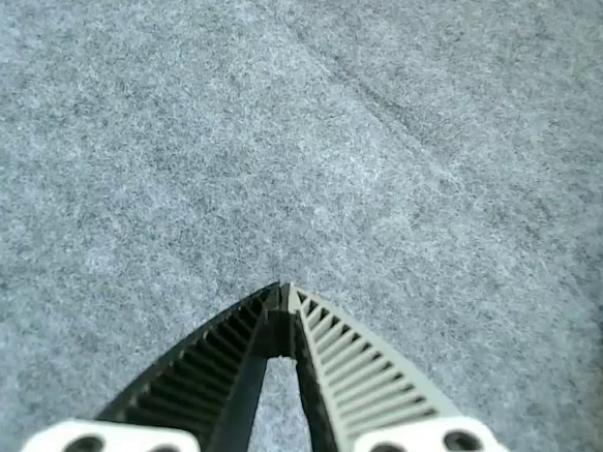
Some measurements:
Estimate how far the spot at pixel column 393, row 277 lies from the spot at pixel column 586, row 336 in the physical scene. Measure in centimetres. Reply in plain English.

Just about 7.5 centimeters.

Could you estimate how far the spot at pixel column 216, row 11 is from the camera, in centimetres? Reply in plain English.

Roughly 19.1 centimeters from the viewpoint.

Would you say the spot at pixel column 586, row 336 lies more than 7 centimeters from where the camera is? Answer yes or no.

Yes

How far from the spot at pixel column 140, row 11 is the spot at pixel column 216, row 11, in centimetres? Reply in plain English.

About 3.0 centimeters apart.

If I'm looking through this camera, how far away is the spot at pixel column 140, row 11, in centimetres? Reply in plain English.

I'd say 18.7 centimeters.

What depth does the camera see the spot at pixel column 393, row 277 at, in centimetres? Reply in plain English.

I'd say 16.9 centimeters.

